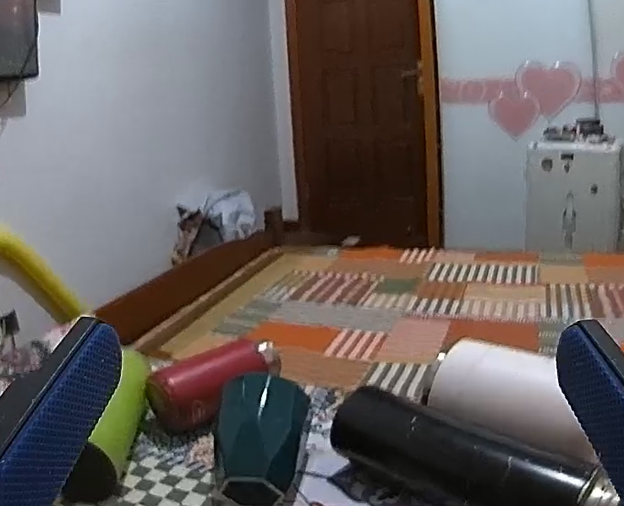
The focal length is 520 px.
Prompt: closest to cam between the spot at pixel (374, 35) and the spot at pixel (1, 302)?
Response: The spot at pixel (1, 302) is the nearer one.

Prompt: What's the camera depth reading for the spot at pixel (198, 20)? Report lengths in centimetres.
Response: Estimated at 222 cm.

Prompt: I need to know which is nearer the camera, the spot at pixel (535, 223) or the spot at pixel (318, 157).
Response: Going with the spot at pixel (535, 223).

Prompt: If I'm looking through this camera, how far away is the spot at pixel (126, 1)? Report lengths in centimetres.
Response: About 174 cm from the camera.

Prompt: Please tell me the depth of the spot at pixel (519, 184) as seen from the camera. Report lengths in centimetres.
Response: I'd estimate 213 cm.

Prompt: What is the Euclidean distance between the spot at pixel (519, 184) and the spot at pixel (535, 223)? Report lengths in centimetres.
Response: Just about 38 cm.

